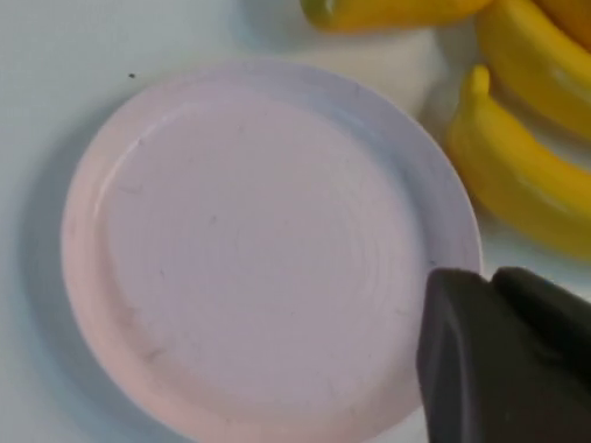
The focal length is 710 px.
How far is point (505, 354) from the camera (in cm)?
8.3
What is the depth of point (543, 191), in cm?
31.8
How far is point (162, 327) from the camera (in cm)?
30.3
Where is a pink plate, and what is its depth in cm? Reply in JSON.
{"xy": [265, 246], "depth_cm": 32.2}
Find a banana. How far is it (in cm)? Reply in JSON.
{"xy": [515, 176], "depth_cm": 32.4}
